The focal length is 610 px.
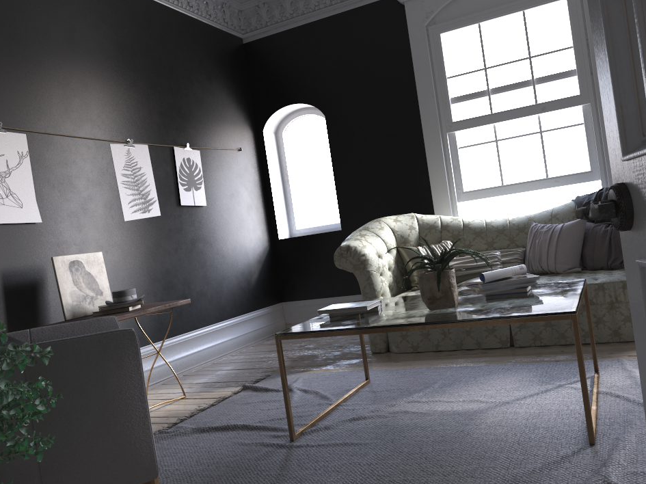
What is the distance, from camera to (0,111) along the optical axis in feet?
13.9

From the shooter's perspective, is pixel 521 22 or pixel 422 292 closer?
pixel 422 292

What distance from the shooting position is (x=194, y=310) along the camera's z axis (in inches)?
229

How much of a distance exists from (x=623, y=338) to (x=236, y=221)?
4035mm

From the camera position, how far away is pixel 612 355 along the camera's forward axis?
388cm

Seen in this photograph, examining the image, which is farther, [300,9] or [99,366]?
[300,9]

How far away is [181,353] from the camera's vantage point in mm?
5547

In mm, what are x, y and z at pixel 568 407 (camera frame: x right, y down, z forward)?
(1219, 820, 2986)

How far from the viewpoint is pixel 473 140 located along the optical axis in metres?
6.17

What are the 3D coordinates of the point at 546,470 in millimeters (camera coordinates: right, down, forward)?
(857, 876, 2303)

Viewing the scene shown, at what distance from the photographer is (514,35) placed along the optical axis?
19.3 ft

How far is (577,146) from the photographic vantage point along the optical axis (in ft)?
18.9

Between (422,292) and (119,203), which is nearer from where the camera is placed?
(422,292)

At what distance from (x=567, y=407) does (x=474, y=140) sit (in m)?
3.69

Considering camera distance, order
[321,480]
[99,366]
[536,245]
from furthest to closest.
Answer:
[536,245] > [321,480] > [99,366]

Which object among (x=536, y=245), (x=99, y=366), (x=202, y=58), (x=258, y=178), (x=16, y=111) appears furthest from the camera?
(x=258, y=178)

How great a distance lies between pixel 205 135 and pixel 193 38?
1.03 metres

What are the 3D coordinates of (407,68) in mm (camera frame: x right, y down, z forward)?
(902, -1842, 6448)

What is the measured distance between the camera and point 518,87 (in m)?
5.90

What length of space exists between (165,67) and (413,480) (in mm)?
4780

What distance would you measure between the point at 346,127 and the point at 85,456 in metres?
5.27

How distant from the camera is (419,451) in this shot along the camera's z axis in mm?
2696

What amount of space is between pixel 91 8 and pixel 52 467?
14.0ft
